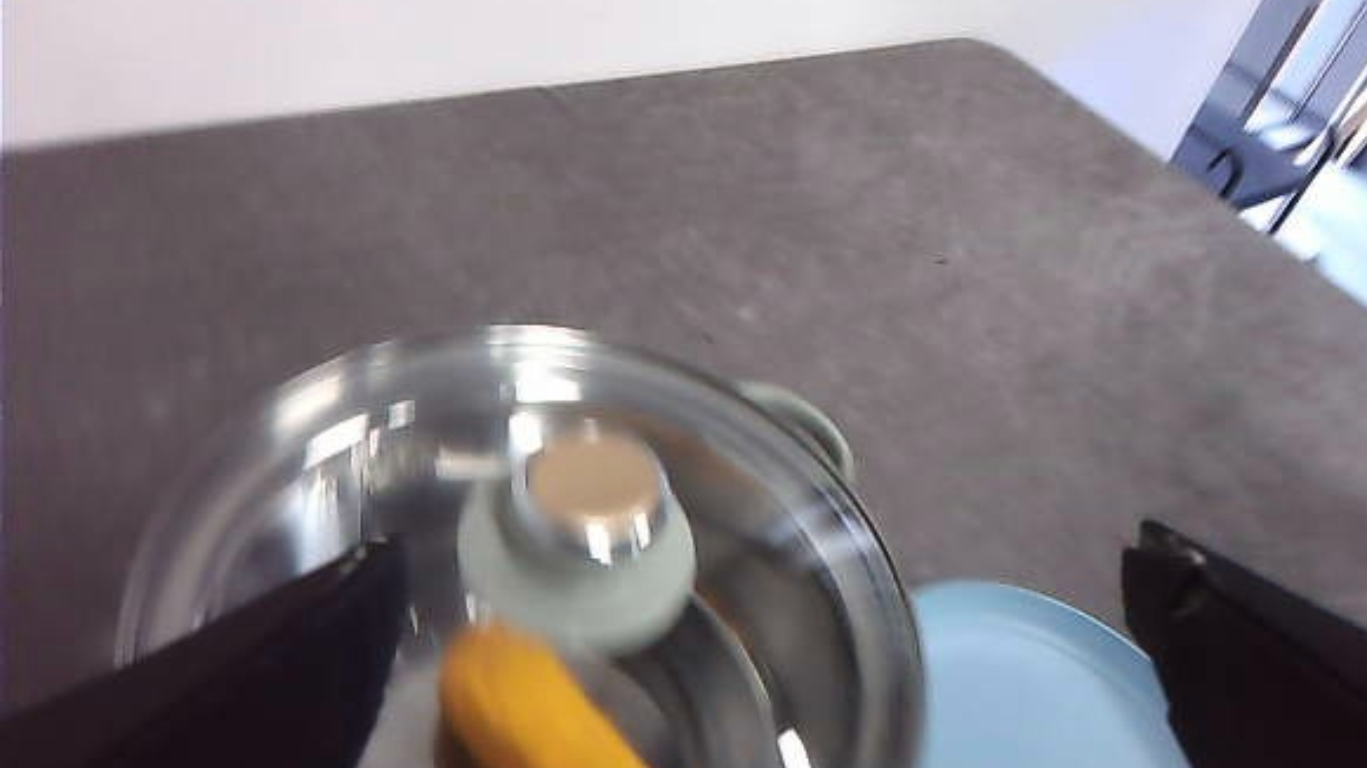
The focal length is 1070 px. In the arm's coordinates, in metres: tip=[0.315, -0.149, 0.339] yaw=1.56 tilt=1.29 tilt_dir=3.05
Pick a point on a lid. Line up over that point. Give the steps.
Lid: at (573, 486)
Where the gripper would land: below the picture
Error right in the picture ≈ -0.026 m
Error up in the picture ≈ 0.136 m
Picture right, in the arm's axes = (cos(yaw), sin(yaw)) = (cos(1.56), sin(1.56)) = (0.011, 1.000)
Picture up, in the arm's axes = (-sin(yaw), cos(yaw)) = (-1.000, 0.011)
Move = error right · picture right + error up · picture up = -0.026 · (0.011, 1.000) + 0.136 · (-1.000, 0.011) = (-0.136, -0.025) m
Goal = tip + move = (0.315, -0.149) + (-0.136, -0.025) = (0.179, -0.174) m
Distance to move = √((-0.136)² + (-0.025)²) = 0.138 m
Lined up before the move (within 0.02 m)? 0.138 ≥ 0.02, so no
